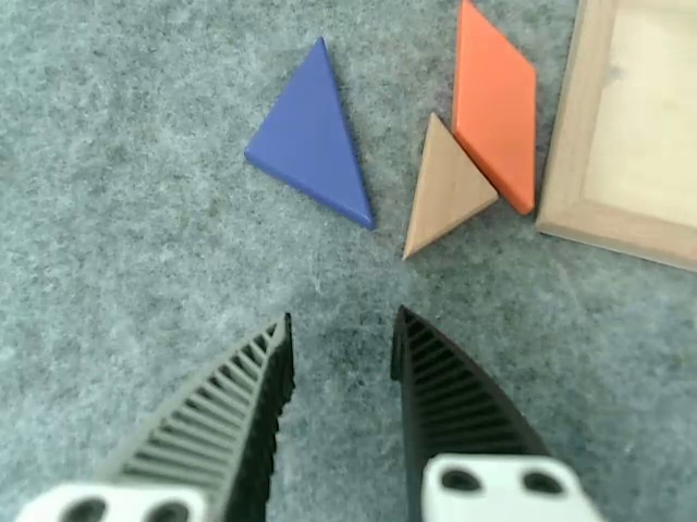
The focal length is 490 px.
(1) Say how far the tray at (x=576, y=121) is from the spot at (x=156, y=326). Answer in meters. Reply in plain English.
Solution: Straight-line distance, the tray at (x=576, y=121) to the spot at (x=156, y=326): 0.146 m.
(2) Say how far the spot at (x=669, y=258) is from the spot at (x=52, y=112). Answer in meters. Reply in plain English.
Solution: Straight-line distance, the spot at (x=669, y=258) to the spot at (x=52, y=112): 0.202 m.
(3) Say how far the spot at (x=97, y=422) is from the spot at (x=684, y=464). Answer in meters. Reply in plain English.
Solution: Straight-line distance, the spot at (x=97, y=422) to the spot at (x=684, y=464): 0.174 m.
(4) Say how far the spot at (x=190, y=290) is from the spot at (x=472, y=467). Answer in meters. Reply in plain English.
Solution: Straight-line distance, the spot at (x=190, y=290) to the spot at (x=472, y=467): 0.106 m.
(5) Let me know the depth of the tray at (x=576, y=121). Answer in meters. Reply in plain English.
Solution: In camera coordinates, the tray at (x=576, y=121) has a depth of 0.157 m.
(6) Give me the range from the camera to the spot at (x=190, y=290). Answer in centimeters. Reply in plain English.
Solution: Along the camera's viewing axis, the spot at (x=190, y=290) is 15.4 cm out.
